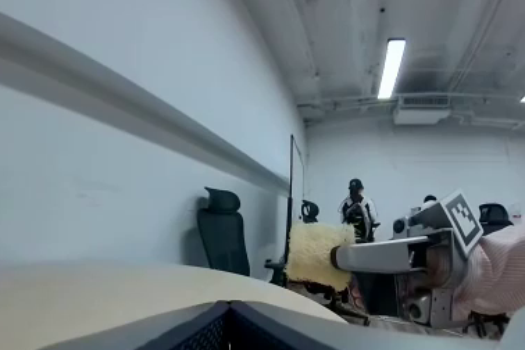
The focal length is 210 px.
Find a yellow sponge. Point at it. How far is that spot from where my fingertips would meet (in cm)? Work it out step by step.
Where the fingertips would meet: at (247, 292), depth ≈ 11.0 cm
Yellow sponge: at (311, 242), depth ≈ 20.7 cm
Forward = object depth - fingertip depth = 20.7 - 11.0 = 9.7 cm
Right of the fingertips ≈ 7.4 cm
Down from the fingertips ≈ -0.6 cm
Total distance = sqrt(forward^2 + right^2 + down^2) = sqrt(9.7^2 + 7.4^2 + (-0.6)^2) = 12.2 cm
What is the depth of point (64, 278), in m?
0.50
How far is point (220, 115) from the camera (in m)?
1.31
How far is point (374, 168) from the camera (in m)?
3.45
